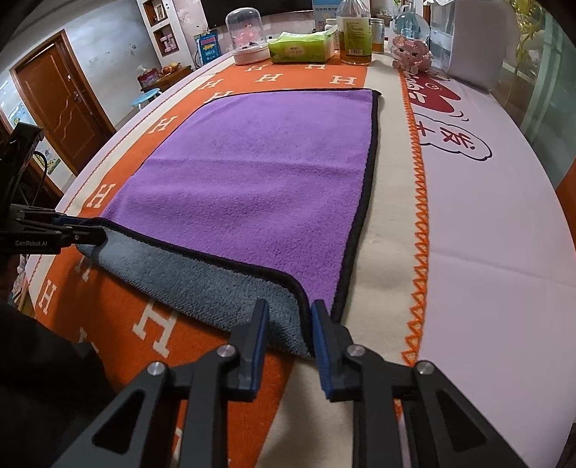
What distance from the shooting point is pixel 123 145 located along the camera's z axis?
1.076 feet

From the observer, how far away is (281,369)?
0.380 ft

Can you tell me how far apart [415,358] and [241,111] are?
319 millimetres

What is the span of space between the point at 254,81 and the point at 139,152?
0.789ft

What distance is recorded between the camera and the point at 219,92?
14.28 inches

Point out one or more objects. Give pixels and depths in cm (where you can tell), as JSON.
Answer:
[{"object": "bottle", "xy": [353, 30]}, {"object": "pink toy", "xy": [409, 54]}, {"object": "green tissue pack", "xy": [301, 48], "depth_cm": 37.3}, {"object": "white appliance", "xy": [474, 33]}, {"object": "domed dish", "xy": [248, 37]}]

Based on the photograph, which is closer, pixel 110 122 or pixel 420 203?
pixel 420 203

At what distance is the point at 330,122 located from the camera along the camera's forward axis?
23.4 cm

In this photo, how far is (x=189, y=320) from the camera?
0.455ft

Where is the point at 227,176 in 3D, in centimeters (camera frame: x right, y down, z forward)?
(-5.5, -5.3, 20.3)

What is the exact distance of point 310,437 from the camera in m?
0.090

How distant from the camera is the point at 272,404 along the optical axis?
0.105m

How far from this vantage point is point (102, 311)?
150 millimetres

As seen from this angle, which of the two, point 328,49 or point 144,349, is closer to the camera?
point 144,349

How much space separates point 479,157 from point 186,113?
434 mm

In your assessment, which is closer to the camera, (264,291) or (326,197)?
(264,291)

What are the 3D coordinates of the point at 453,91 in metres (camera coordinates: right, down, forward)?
(0.313, -0.279, 0.298)

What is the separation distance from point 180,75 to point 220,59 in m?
1.814
